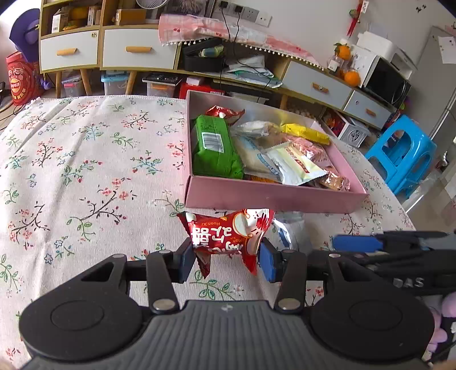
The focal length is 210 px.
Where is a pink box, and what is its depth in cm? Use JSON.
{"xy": [205, 191], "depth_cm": 19.6}
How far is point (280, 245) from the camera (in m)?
0.213
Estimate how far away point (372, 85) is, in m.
0.947
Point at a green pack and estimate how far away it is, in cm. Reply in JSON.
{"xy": [216, 157], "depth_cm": 21.4}
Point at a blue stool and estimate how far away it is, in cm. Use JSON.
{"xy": [406, 162], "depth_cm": 90.4}
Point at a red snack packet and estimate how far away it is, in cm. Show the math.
Pixel: (228, 114)
Edge pixels: (205, 113), (240, 118)
Size in the image = sqrt((240 - 205)**2 + (118 - 113)**2) = 35 px
Real size ~ 5.1 cm
Distance = focal length * real size / size in the image = 210 * 5.1 / 35 = 30.6 cm
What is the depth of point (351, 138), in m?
1.254
